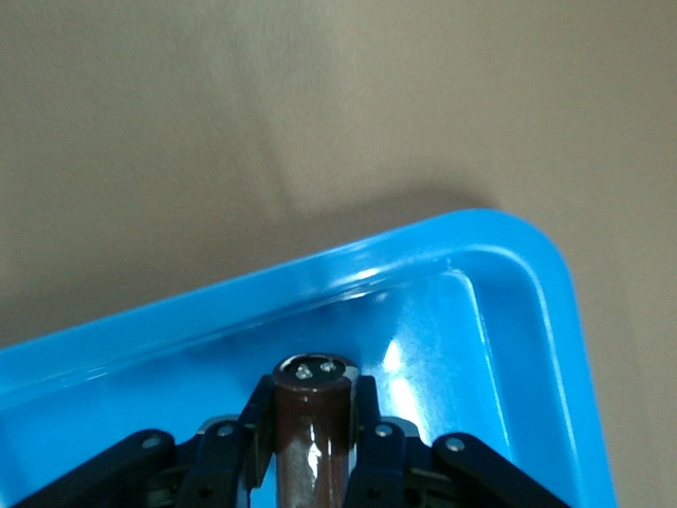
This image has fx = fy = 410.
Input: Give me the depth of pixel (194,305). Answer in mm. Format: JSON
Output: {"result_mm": 124}
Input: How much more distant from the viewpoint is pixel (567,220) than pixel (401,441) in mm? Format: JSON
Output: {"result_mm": 55}
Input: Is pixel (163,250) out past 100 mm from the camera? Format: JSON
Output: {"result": true}
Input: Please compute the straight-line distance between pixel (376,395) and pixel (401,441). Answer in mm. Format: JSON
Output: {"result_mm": 32}
